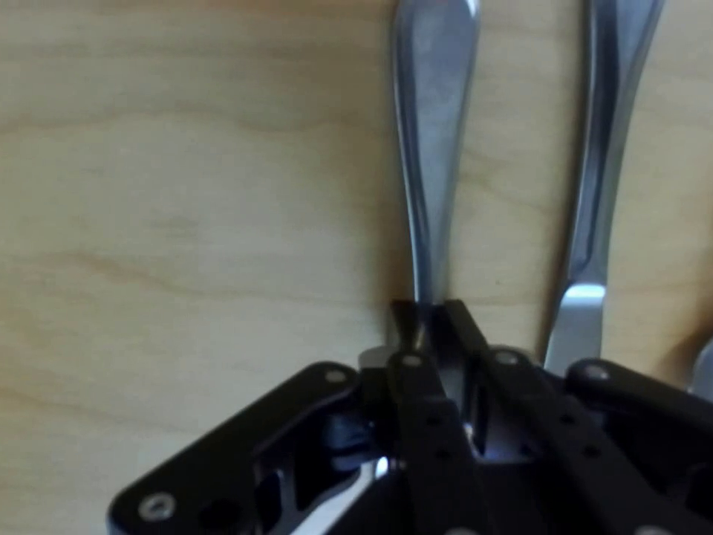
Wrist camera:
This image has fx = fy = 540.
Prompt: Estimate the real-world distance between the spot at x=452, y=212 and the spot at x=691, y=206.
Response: 3 in

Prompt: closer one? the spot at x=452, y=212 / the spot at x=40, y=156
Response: the spot at x=40, y=156

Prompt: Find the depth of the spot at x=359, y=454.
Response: 5 in

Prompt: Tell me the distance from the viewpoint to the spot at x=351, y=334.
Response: 7 in

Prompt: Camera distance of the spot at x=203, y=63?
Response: 6 in

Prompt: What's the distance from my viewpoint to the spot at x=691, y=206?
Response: 7 in

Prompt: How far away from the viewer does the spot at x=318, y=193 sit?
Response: 6 in

